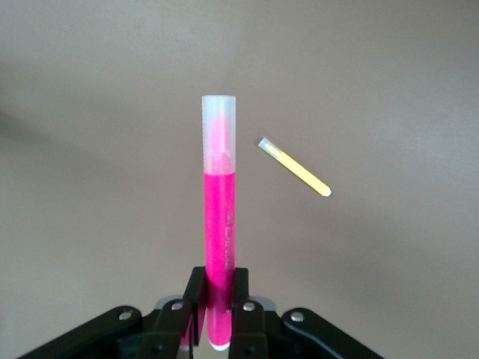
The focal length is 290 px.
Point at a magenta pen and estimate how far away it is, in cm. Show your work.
Location: (218, 225)
Endpoints: (204, 222), (235, 222)
Size in the image = 235 - 204 = 31 px
Physical size ≈ 1.5 cm
Depth = focal length · physical size / size in the image = 290 · 1.5 / 31 = 14.0 cm
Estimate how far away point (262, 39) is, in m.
0.40
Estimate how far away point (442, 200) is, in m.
0.43
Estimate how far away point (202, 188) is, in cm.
46.1
